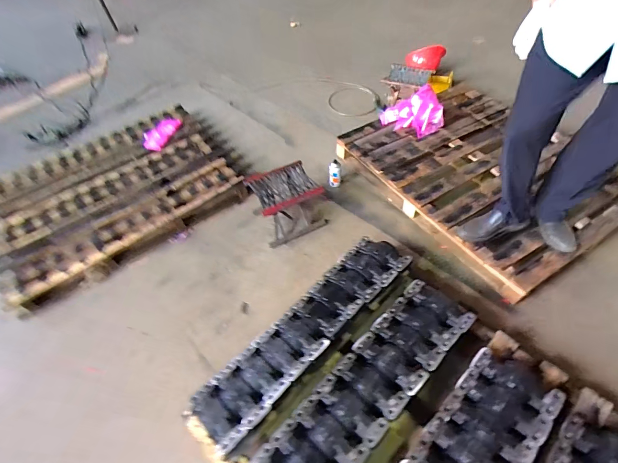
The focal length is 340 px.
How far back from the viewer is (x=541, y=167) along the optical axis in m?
1.648

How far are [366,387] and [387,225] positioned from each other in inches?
35.60

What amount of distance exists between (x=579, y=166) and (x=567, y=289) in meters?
0.464

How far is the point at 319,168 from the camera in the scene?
6.628 feet

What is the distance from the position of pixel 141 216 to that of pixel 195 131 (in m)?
0.645

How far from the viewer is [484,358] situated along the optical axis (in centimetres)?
104.0

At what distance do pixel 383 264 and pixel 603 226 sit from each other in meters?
0.883

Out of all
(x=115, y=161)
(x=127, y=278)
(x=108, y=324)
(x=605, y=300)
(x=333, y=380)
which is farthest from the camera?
(x=115, y=161)

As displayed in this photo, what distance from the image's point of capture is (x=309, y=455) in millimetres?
899

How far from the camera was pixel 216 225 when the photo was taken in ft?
5.691

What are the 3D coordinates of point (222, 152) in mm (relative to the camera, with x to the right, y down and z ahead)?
(-512, -466, 2027)

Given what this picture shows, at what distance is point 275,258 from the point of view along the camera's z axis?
5.147ft

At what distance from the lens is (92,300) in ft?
5.090

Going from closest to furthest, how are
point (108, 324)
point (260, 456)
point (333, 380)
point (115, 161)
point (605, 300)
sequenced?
point (260, 456)
point (333, 380)
point (605, 300)
point (108, 324)
point (115, 161)

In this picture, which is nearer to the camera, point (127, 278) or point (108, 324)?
point (108, 324)

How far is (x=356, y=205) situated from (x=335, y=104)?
2.685 feet

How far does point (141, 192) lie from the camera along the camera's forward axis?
1.887m

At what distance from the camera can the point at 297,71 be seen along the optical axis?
267.3cm

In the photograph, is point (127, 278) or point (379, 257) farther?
point (127, 278)

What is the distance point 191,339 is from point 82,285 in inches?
24.44

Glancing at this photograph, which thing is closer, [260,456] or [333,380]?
[260,456]

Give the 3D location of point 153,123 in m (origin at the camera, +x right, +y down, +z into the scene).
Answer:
(-0.993, -0.692, 2.197)

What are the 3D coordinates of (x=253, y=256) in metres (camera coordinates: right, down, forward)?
(-0.258, 0.116, 1.609)
